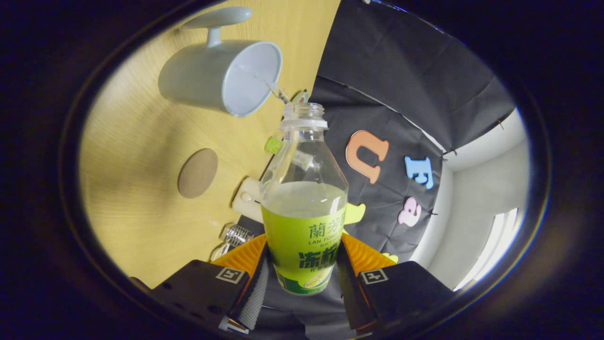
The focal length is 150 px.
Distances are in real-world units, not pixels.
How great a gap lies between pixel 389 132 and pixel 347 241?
1009 mm

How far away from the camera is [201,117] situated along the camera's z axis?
19.8 centimetres

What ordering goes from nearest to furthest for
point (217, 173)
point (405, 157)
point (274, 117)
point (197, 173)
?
point (197, 173), point (217, 173), point (274, 117), point (405, 157)

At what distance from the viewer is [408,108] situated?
2.664ft

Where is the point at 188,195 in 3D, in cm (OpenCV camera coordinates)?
(-26.1, 5.7, 25.8)

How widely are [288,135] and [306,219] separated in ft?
0.200

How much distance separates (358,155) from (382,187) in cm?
28.6

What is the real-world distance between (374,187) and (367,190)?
0.055 meters

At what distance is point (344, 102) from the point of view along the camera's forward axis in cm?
82.9

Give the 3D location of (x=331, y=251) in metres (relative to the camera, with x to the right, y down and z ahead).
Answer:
(0.019, 0.066, 0.097)

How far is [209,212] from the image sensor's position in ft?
1.295

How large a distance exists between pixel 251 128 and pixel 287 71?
0.824ft

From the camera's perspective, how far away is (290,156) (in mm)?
91

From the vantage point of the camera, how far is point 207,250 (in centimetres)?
44.6

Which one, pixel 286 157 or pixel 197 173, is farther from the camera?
pixel 197 173

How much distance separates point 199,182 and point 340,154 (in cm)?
69.5

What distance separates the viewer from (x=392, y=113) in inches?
35.03

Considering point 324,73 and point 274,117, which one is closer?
point 274,117

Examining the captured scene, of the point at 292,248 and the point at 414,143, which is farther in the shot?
the point at 414,143

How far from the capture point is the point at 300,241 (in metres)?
0.086

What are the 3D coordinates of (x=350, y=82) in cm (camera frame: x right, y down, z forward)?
(29.4, -68.4, 80.1)

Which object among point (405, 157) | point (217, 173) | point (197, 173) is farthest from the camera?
point (405, 157)

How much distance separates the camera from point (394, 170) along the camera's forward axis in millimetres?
888
